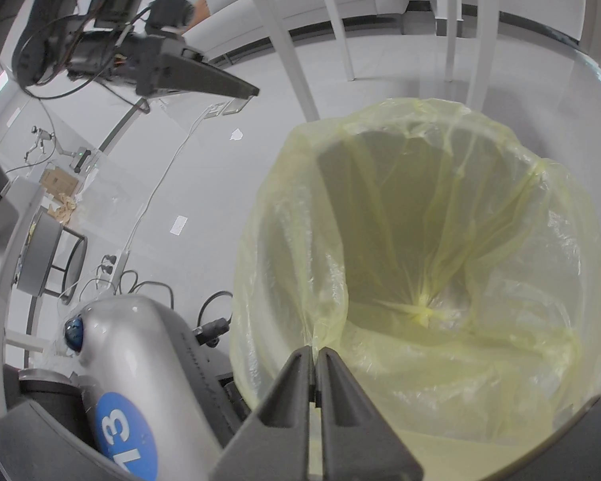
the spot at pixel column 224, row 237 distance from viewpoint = 19.5 in
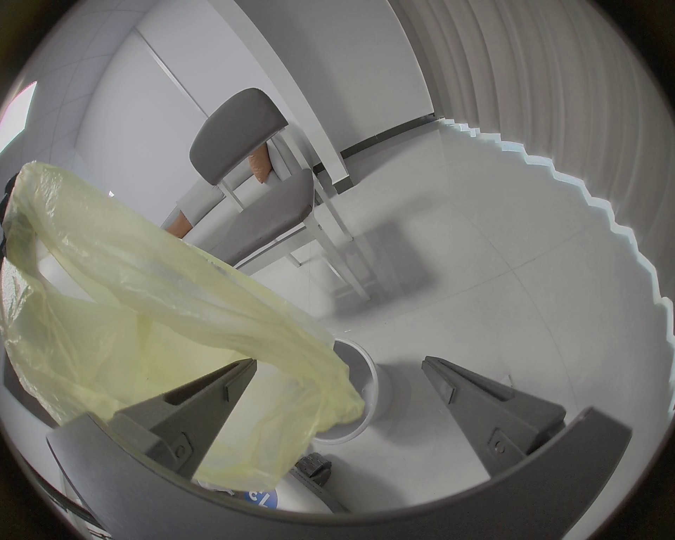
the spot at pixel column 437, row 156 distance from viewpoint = 40.4 in
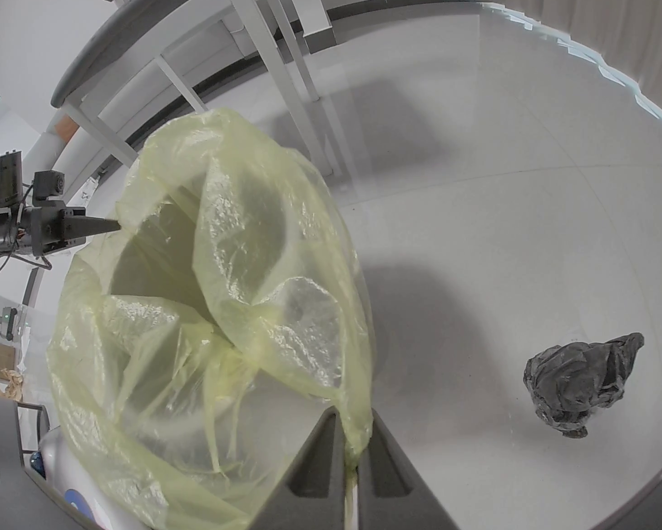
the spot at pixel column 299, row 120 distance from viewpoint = 14.8 in
